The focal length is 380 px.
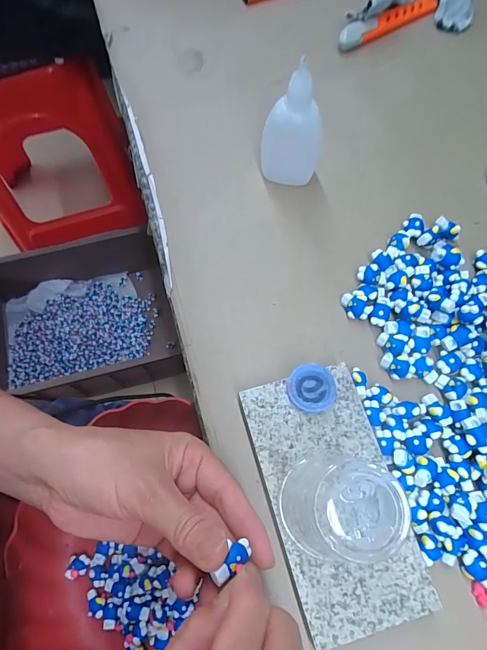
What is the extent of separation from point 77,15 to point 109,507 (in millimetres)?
781

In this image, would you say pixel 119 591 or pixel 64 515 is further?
pixel 119 591

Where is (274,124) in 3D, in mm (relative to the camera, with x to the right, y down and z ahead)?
(22, -141, 292)

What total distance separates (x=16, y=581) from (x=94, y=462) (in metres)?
0.19

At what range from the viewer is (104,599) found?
11.73 inches

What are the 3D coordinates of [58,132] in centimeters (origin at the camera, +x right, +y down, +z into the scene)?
(-53.5, -54.3, 115.7)

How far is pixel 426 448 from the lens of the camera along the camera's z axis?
240 millimetres

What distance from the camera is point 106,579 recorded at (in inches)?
11.77

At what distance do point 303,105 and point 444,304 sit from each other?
0.543 ft

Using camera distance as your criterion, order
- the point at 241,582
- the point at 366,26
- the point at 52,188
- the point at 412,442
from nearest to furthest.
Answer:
the point at 241,582 < the point at 412,442 < the point at 366,26 < the point at 52,188

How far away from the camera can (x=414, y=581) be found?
0.20m

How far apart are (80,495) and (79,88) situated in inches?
32.11

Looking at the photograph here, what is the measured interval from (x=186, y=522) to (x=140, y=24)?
0.46 meters

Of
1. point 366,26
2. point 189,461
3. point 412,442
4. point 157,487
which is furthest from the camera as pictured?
point 366,26

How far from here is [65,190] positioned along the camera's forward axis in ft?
4.26

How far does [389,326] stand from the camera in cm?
27.4

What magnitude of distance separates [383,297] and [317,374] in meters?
0.09

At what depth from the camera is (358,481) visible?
0.17m

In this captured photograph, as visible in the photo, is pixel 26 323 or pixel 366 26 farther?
pixel 26 323

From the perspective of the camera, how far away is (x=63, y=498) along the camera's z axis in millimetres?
187

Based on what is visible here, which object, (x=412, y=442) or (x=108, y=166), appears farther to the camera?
(x=108, y=166)

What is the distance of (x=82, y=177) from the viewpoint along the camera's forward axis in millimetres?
1285

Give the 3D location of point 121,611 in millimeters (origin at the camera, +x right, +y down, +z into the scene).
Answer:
(-102, 240, 295)
